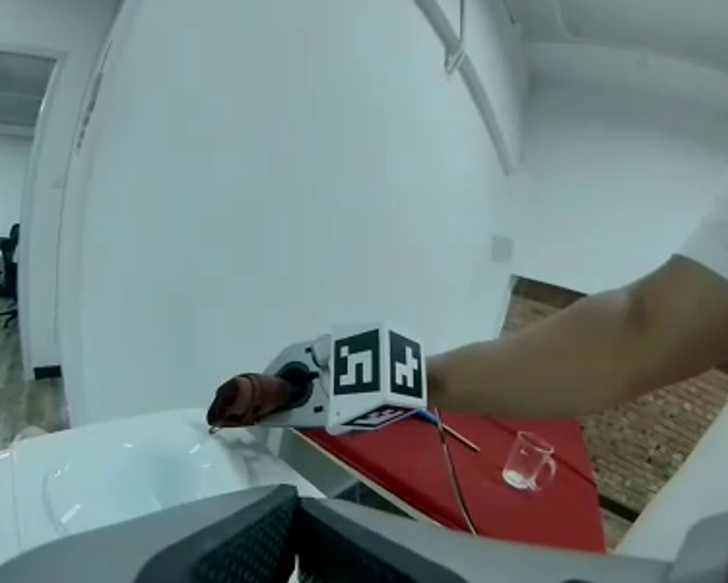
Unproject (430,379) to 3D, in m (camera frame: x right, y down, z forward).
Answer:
(0.075, 0.095, 0.319)

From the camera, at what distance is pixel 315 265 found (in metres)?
0.752

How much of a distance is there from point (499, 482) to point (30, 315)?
8.605 ft

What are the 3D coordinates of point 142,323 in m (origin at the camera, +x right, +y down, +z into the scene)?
(-0.375, 0.040, 0.412)

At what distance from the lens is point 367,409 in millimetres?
220

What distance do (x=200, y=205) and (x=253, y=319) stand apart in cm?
26.6

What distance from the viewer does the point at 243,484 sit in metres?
0.217

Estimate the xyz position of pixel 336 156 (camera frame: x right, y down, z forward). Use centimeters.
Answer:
(-5.8, -34.4, 74.4)

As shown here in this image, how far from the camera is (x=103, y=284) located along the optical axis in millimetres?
351

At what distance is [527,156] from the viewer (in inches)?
88.18

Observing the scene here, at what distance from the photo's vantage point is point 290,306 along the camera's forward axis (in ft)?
2.302

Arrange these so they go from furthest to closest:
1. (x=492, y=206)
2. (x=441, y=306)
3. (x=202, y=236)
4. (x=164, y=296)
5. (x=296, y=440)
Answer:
1. (x=492, y=206)
2. (x=441, y=306)
3. (x=296, y=440)
4. (x=202, y=236)
5. (x=164, y=296)

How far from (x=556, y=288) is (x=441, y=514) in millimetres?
2260

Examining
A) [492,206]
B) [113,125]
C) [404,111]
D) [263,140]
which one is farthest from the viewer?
[492,206]

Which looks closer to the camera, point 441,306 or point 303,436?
point 303,436

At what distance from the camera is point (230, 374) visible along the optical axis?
584mm

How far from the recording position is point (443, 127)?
4.003 feet

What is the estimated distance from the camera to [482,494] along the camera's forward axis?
47.5 centimetres

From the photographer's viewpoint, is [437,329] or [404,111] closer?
[404,111]

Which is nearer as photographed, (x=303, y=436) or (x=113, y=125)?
(x=113, y=125)

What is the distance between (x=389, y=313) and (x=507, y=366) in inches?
32.28

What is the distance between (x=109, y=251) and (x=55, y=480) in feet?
1.159

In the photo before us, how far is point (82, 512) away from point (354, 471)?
1.562ft
